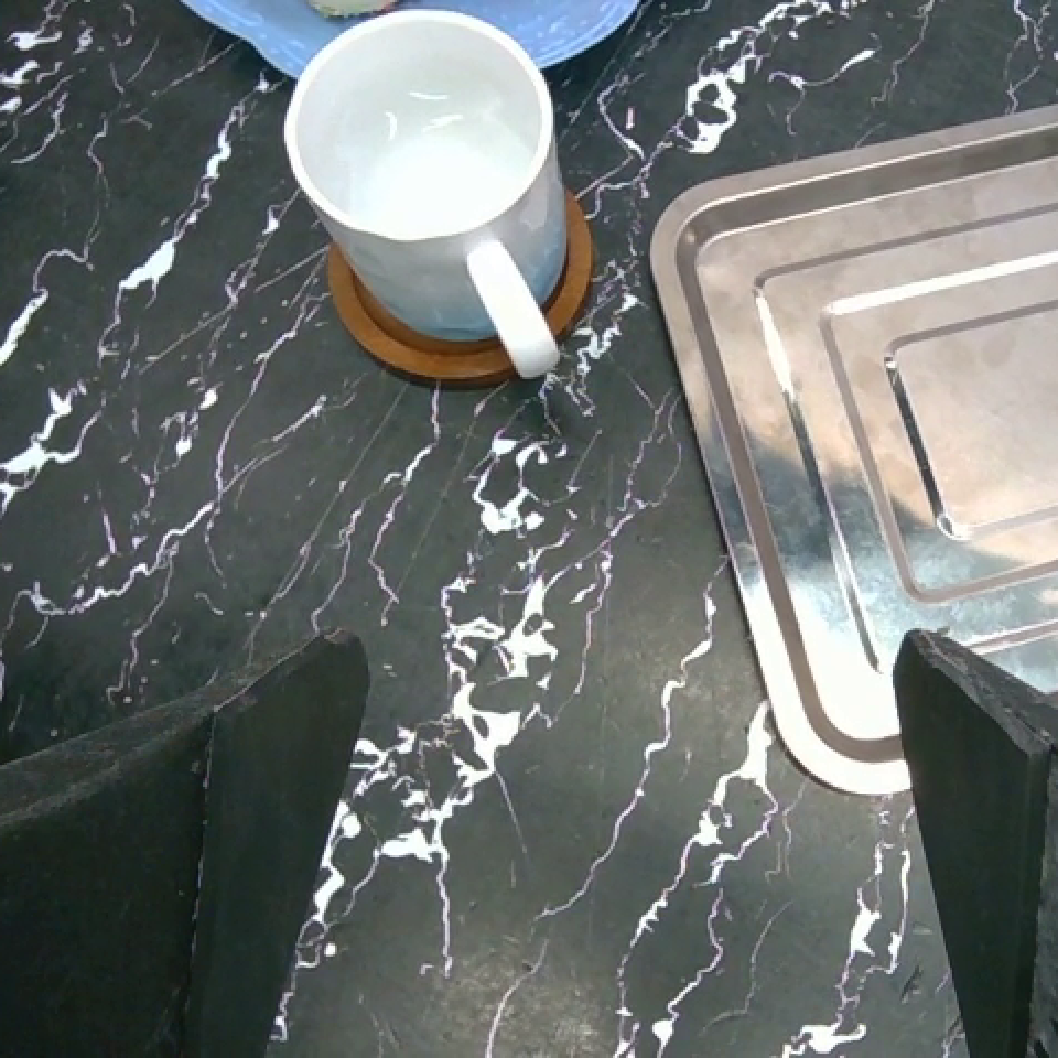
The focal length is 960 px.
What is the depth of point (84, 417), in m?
0.392
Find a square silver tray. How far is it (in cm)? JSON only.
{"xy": [929, 287], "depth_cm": 40.5}
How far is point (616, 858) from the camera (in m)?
0.350
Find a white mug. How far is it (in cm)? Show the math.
Location: (422, 115)
Edges: (307, 193), (563, 193)
Apparent size = 563 - 307 = 256 px
Actual size ≈ 8.4 cm
Distance from the camera = focal length · actual size / apparent size = 960 · 8.4 / 256 = 31.5 cm
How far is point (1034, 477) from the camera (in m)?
0.384
